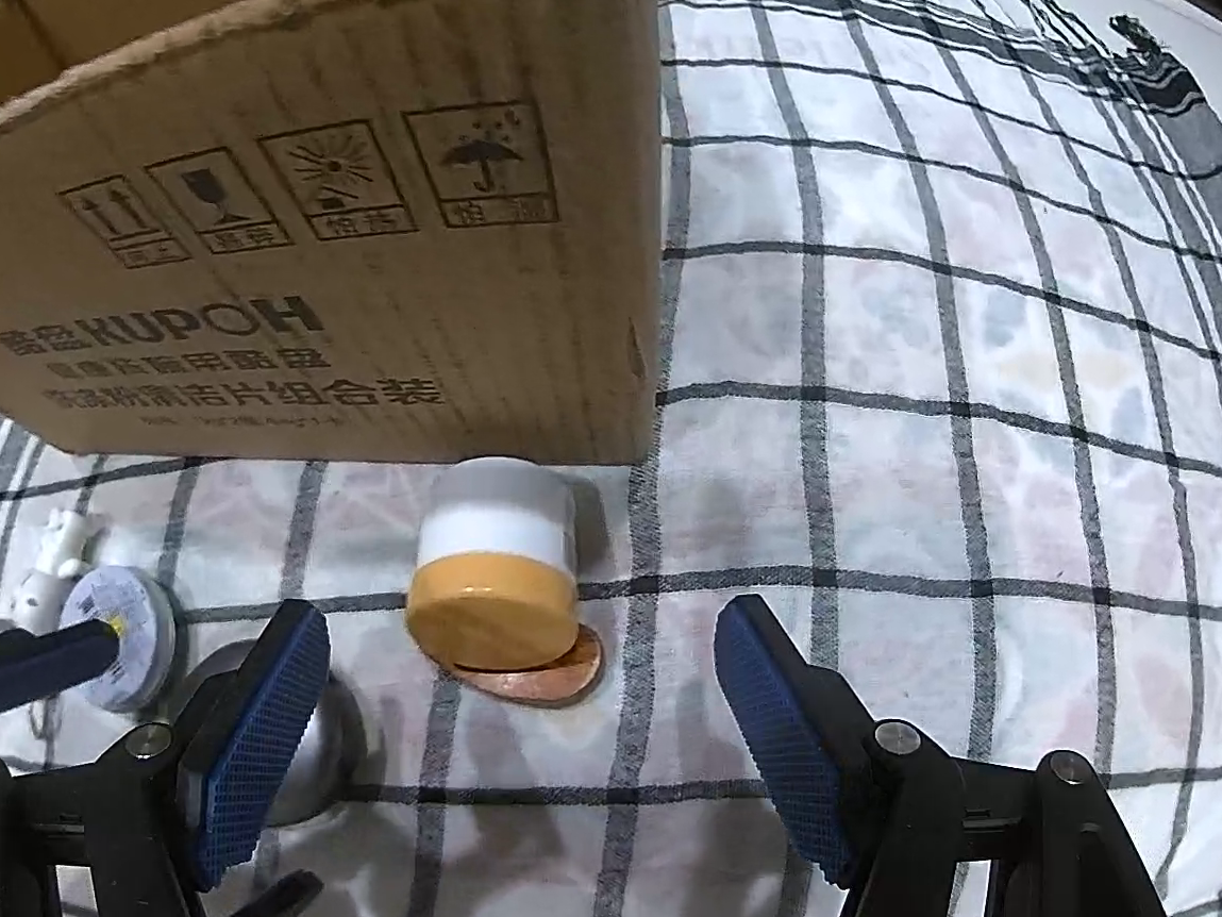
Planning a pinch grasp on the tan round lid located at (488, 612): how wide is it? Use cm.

3.7 cm.

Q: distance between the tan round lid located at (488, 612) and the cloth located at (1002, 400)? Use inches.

6.9 in.

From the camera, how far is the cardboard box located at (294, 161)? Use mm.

80 mm.

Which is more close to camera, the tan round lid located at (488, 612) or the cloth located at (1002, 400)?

The tan round lid.

